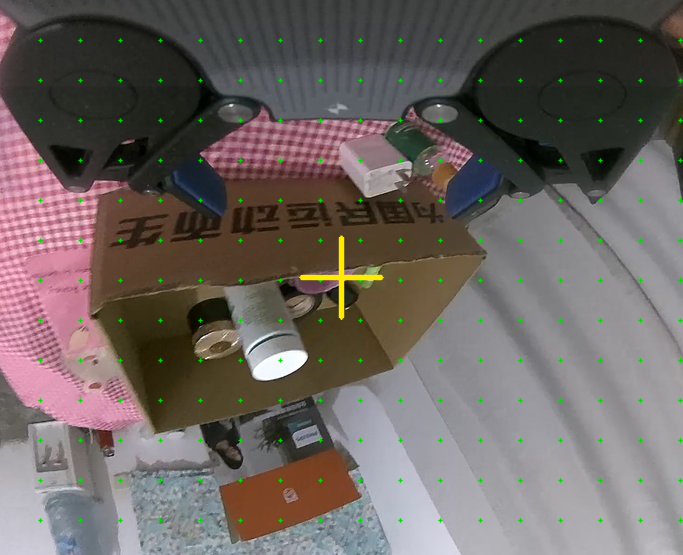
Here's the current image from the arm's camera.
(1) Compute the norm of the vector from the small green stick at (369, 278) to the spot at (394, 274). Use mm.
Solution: 38
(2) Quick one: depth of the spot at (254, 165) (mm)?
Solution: 265
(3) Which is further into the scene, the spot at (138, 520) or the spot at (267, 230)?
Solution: spot at (138, 520)
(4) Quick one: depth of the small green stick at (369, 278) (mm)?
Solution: 458
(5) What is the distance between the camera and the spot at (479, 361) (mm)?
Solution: 1333
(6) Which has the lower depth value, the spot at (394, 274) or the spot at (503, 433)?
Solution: spot at (394, 274)
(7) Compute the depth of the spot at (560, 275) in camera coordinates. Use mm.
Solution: 1062
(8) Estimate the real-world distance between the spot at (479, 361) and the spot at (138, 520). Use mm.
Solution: 1753
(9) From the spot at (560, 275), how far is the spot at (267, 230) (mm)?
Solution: 1179
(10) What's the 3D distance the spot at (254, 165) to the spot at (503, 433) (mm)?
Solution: 1426
